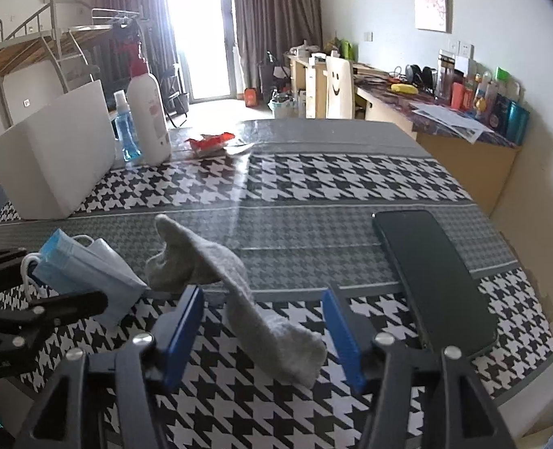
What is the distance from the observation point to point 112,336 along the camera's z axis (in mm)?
149

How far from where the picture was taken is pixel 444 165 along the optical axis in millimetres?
557

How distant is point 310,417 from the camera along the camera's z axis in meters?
0.116

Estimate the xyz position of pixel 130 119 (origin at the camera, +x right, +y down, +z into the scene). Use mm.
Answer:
(-245, -179, 341)

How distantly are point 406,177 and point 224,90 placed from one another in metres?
3.827

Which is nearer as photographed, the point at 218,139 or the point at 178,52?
the point at 218,139

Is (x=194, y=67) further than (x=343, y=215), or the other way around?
(x=194, y=67)

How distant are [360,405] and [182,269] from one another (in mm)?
155

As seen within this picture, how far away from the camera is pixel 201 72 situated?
3173mm

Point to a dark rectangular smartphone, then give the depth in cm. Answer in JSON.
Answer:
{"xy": [432, 279], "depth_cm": 17.2}

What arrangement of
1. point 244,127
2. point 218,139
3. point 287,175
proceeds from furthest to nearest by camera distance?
1. point 244,127
2. point 218,139
3. point 287,175

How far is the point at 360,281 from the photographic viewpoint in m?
0.191

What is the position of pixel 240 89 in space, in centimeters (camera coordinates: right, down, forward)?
(-52.0, -205.8, 337.9)

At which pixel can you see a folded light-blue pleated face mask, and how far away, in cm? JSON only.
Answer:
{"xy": [87, 271], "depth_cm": 12.3}

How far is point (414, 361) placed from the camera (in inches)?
2.56

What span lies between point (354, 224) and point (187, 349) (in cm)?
20.2

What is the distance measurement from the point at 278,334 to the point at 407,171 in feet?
0.996

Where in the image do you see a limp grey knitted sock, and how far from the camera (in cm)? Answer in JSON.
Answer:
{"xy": [237, 295], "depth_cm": 14.0}

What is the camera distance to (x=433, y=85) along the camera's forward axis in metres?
0.839

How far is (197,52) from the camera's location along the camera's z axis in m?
2.942

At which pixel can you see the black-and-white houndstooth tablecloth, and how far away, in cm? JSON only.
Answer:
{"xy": [323, 182], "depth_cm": 29.9}
